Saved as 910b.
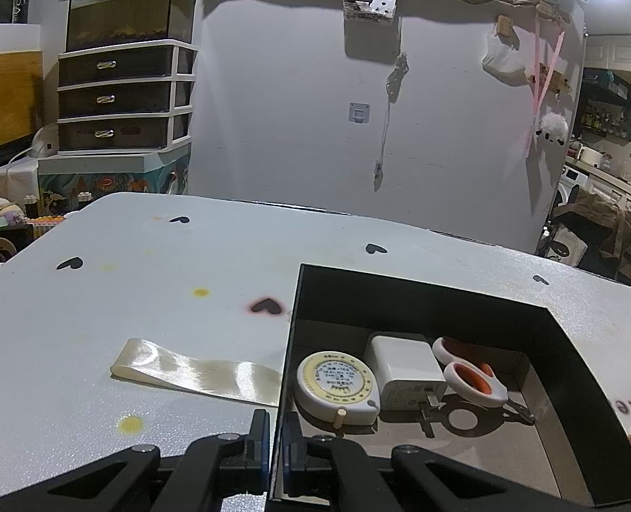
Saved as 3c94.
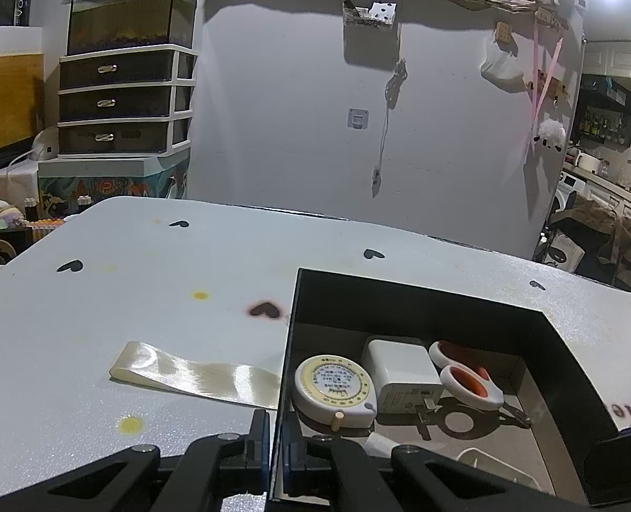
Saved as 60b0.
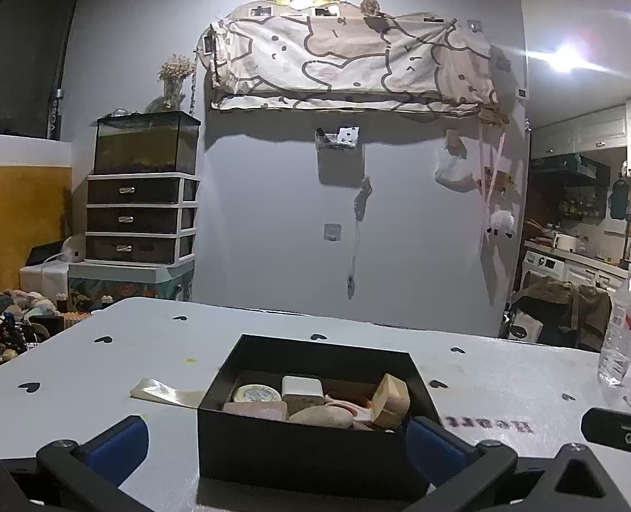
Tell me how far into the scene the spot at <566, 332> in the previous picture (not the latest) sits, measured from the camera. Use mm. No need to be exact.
Estimated at 397 mm.
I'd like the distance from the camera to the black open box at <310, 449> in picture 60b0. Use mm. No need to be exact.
The black open box at <310, 449> in picture 60b0 sits about 268 mm away.
